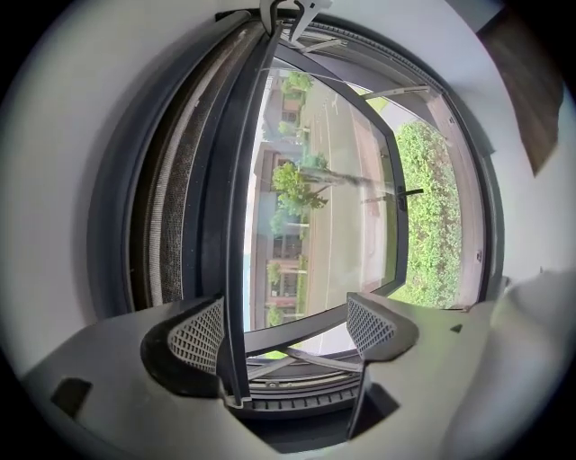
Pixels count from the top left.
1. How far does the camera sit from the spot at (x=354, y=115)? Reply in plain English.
The spot at (x=354, y=115) appears at a camera distance of 43.1 cm.
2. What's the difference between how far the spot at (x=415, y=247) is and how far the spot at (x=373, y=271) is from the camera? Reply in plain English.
The depth of the spot at (x=415, y=247) exceeds that of the spot at (x=373, y=271) by 249.7 cm.
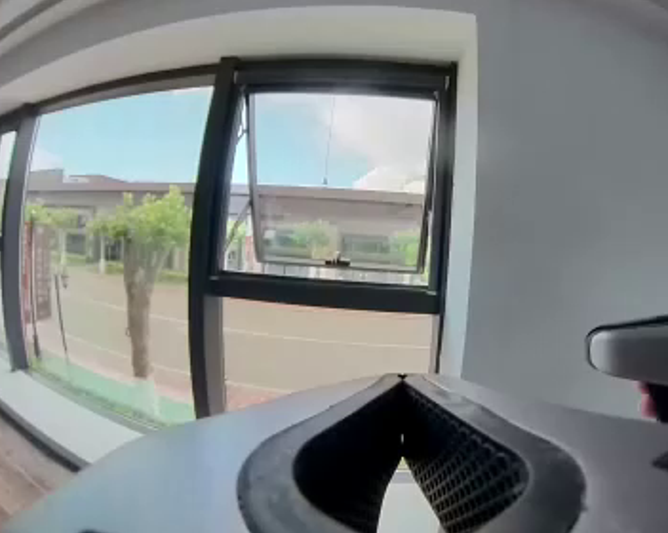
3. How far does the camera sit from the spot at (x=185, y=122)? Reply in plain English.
The spot at (x=185, y=122) appears at a camera distance of 116.3 cm.
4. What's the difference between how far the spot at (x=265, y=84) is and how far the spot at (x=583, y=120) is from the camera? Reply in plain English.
The depth of the spot at (x=265, y=84) exceeds that of the spot at (x=583, y=120) by 46.9 cm.
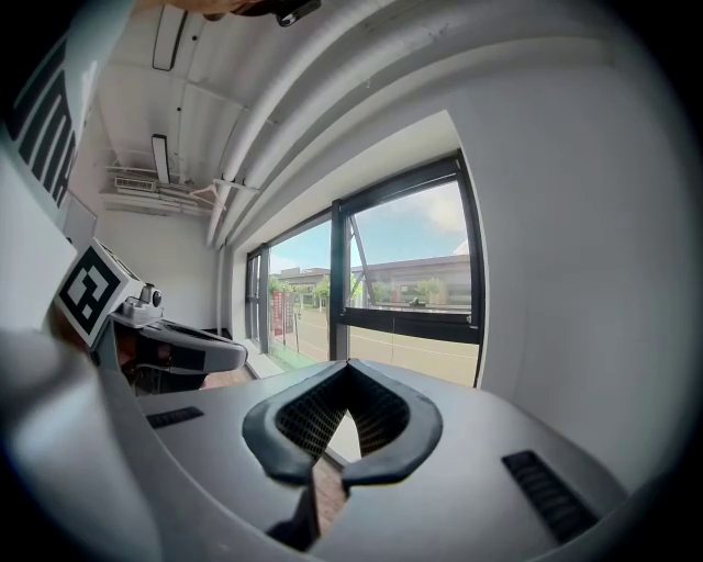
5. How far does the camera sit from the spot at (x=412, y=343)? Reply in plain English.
The spot at (x=412, y=343) appears at a camera distance of 91.3 cm.
